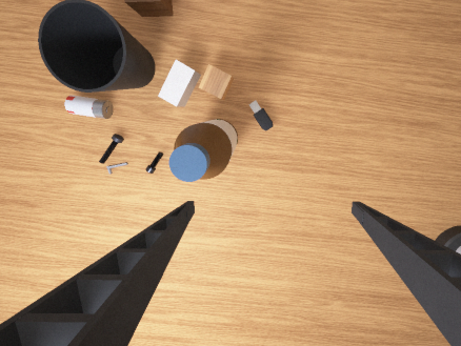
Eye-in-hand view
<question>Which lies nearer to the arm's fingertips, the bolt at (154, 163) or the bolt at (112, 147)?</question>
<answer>the bolt at (154, 163)</answer>
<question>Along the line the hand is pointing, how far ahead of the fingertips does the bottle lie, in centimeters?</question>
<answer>roughly 3.6 cm</answer>
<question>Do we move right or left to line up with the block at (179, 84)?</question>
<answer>left</answer>
